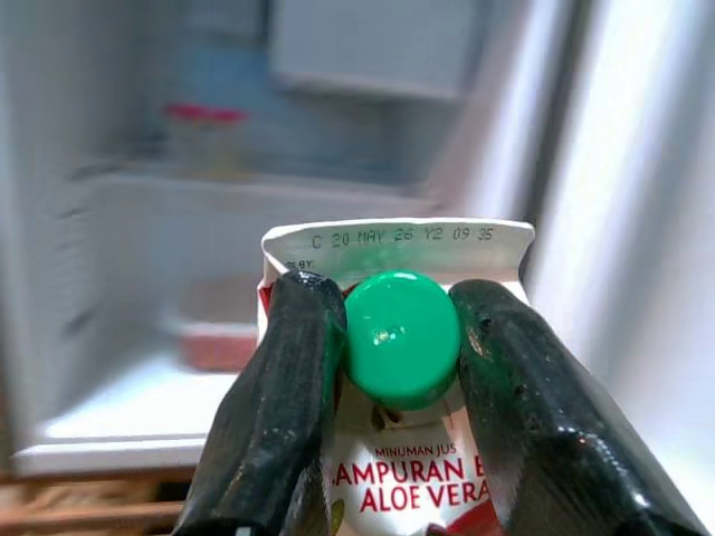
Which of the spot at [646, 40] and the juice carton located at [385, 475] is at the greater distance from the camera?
spot at [646, 40]
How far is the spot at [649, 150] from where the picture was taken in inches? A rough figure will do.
10
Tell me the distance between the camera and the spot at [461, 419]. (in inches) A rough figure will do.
4
